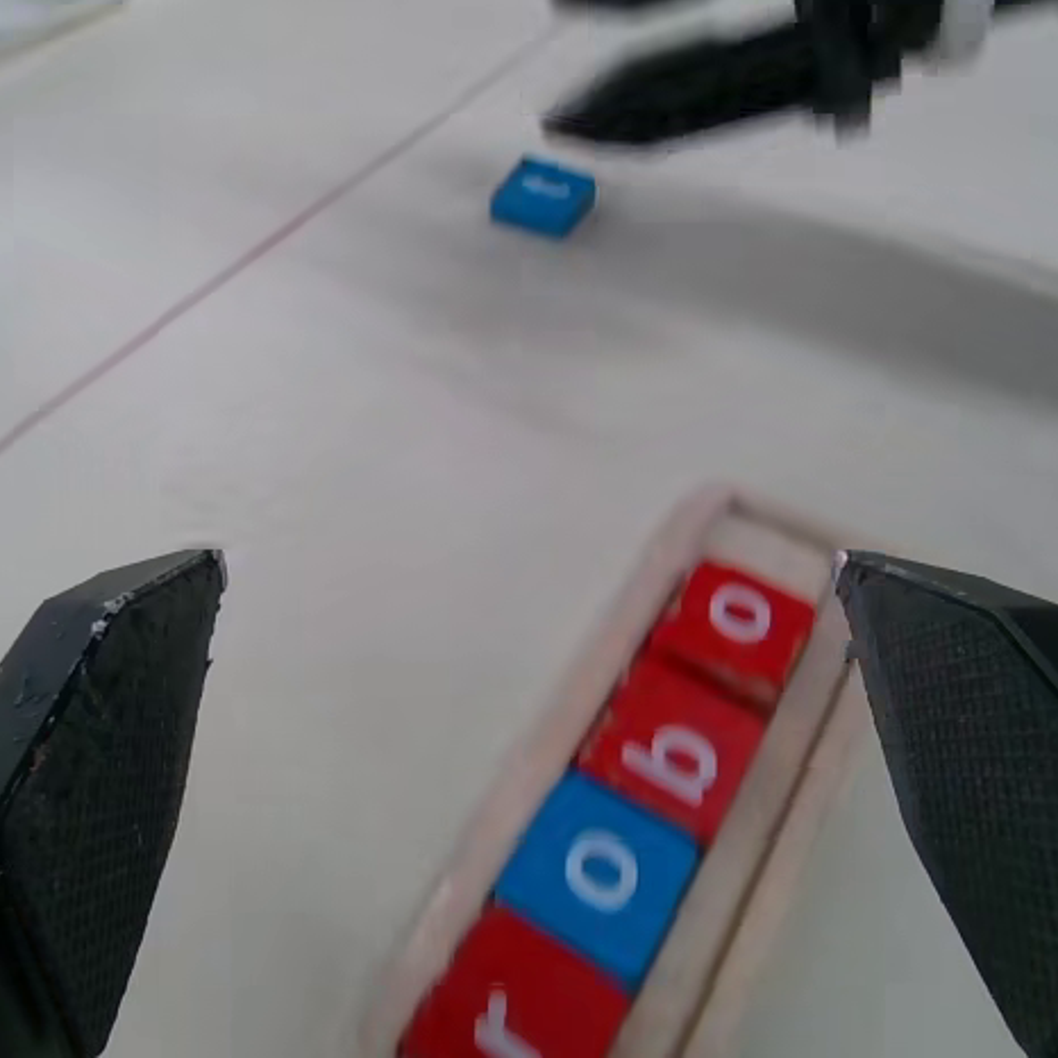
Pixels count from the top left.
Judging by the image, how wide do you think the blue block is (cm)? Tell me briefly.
That'd be about 3.3 cm.
